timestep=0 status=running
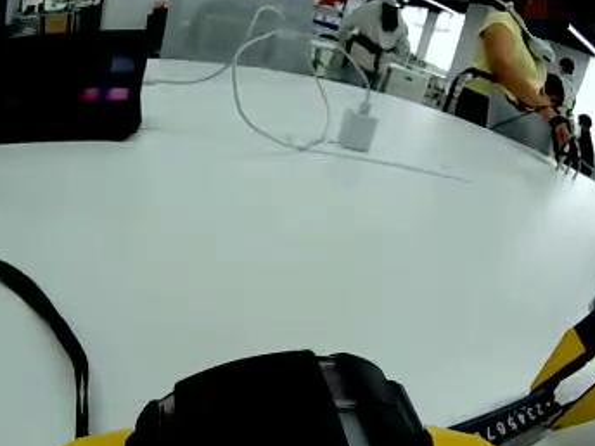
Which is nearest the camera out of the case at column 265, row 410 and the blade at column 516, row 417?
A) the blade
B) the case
B
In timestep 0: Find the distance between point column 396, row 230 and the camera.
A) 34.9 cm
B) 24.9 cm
A
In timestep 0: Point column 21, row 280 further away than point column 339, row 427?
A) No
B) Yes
B
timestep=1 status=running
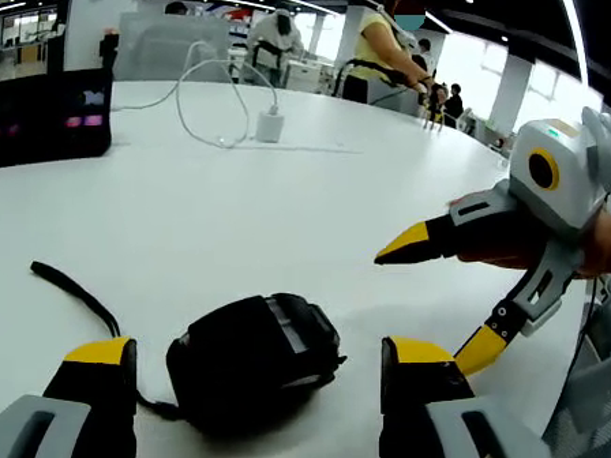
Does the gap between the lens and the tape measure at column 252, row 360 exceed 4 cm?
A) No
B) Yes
B
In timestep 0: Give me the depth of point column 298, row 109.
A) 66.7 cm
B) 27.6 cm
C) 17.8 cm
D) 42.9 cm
A
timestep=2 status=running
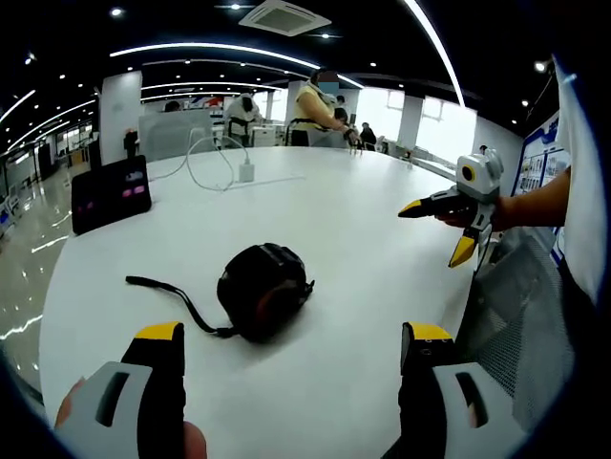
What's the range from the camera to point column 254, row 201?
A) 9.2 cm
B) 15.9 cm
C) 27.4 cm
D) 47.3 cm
D
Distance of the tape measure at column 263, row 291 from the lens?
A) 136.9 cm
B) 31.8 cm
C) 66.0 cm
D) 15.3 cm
D
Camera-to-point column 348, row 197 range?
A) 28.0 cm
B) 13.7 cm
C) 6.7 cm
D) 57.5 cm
D
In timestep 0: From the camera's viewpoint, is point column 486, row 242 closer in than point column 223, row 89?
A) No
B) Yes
B
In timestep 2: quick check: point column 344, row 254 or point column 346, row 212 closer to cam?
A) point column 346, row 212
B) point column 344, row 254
B
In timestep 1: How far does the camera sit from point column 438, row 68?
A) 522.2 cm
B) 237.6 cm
A
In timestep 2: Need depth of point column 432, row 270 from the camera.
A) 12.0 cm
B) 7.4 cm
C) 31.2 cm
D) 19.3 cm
C
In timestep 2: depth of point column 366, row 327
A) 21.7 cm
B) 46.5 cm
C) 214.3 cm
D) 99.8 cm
A
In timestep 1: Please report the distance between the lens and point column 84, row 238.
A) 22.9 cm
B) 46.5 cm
A
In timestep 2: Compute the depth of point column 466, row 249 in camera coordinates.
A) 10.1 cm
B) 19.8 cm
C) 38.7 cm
B
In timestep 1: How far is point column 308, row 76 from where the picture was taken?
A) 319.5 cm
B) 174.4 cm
A
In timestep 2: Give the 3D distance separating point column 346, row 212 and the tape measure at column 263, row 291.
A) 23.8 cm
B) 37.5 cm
B
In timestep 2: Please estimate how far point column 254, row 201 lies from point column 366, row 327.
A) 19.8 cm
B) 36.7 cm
B
